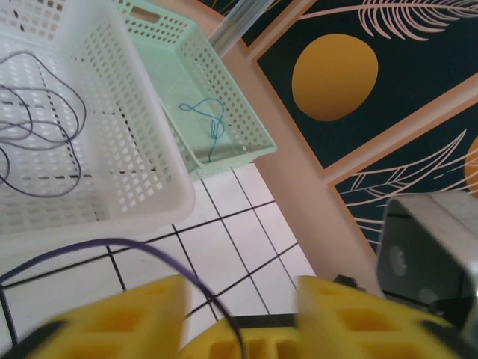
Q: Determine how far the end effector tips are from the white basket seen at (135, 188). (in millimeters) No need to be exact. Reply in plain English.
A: The gap is 280 mm.
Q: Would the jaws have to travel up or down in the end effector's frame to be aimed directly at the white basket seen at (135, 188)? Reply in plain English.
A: Shift down.
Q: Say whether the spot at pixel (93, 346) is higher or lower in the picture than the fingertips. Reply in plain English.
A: The spot at pixel (93, 346) is lower in the picture.
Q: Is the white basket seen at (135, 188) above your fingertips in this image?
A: Yes.
